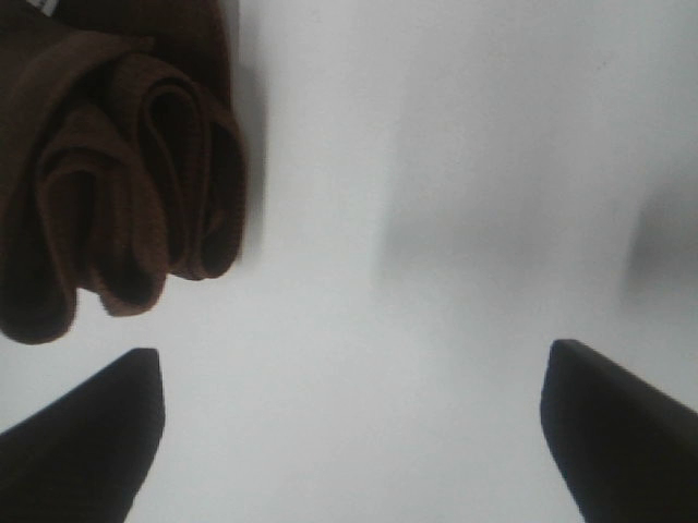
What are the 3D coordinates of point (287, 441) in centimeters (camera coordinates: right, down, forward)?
(-2.5, 8.2, 22.4)

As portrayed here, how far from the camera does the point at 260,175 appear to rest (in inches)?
8.02

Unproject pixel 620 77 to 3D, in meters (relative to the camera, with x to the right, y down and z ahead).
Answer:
(0.073, -0.044, 0.148)

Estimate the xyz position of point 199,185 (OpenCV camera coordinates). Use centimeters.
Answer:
(-5.1, -1.9, 18.6)

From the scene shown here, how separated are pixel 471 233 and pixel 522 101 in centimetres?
4.2

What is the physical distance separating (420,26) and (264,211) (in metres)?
0.086

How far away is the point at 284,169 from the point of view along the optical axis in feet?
0.652

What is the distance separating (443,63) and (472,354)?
0.309 feet

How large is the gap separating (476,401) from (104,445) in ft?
0.413

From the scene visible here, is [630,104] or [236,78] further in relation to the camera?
[236,78]

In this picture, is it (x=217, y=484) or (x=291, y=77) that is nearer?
(x=291, y=77)

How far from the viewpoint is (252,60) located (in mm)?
195

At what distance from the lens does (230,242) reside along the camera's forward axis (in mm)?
205

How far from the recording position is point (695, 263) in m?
0.150

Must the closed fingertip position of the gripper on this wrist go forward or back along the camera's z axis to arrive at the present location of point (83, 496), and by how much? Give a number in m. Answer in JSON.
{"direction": "back", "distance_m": 0.033}

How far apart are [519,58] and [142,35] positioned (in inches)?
5.45

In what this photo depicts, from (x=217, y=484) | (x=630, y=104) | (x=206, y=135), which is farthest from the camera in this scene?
(x=217, y=484)

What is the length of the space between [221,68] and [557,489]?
0.183 m

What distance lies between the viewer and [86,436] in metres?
0.088

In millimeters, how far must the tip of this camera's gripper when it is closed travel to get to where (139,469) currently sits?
45

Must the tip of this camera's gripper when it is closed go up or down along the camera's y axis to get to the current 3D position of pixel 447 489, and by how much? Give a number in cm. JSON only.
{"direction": "down", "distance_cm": 5.7}

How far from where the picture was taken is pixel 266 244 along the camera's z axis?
0.686ft

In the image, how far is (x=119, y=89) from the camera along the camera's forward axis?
0.161 m

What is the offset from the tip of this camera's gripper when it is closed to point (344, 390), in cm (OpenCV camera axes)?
(-0.2, 2.5, 8.7)

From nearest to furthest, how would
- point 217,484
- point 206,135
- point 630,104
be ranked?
point 630,104 → point 206,135 → point 217,484

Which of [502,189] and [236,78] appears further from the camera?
[236,78]

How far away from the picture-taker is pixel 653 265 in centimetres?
15.4
